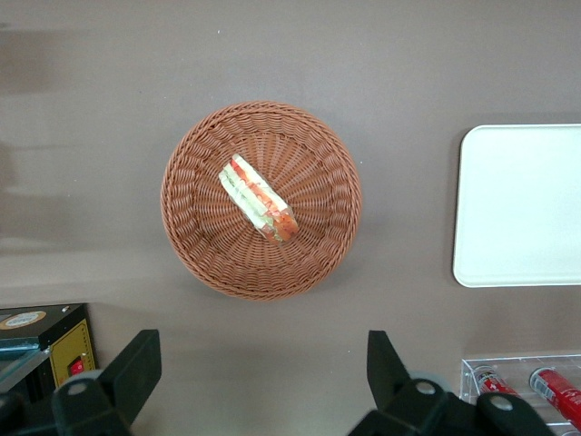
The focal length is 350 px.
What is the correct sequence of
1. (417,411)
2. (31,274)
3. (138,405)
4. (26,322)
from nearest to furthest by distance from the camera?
(417,411), (138,405), (26,322), (31,274)

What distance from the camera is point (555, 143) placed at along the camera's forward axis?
1.830 feet

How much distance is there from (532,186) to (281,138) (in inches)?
16.32

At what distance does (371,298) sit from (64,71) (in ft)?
1.984

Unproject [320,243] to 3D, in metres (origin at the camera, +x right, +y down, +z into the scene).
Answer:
(0.045, 0.034, 0.564)

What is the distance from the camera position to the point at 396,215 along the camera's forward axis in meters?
0.578

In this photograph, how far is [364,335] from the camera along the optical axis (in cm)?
61.5

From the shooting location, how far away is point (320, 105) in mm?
544

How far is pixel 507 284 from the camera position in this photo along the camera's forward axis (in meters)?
0.598

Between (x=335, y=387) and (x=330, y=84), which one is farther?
(x=335, y=387)

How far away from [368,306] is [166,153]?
418 millimetres

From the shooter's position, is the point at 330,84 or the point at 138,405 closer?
the point at 138,405

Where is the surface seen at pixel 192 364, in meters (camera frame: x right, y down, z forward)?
(-0.179, 0.251, 0.620)

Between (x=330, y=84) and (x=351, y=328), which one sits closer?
(x=330, y=84)

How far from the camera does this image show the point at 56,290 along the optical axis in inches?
23.28

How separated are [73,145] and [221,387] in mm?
475

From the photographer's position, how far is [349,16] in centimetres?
52.2

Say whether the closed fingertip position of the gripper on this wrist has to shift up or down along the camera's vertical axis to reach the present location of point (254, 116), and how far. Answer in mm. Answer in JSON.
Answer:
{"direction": "up", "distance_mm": 205}

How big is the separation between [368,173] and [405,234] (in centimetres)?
12.0

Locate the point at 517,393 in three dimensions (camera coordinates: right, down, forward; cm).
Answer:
(40.6, 30.9, 63.3)

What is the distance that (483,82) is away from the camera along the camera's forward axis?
54.1 cm

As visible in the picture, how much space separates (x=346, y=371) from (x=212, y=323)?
251 millimetres

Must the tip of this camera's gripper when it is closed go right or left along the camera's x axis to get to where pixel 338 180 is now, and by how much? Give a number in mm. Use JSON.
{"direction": "right", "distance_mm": 81}

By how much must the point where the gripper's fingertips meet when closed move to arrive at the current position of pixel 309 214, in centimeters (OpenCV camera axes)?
(3.8, -6.5, 40.0)

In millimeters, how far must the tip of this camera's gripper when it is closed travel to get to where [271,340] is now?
476

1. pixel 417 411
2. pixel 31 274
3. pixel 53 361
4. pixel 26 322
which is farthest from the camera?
pixel 31 274

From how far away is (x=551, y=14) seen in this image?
0.525 m
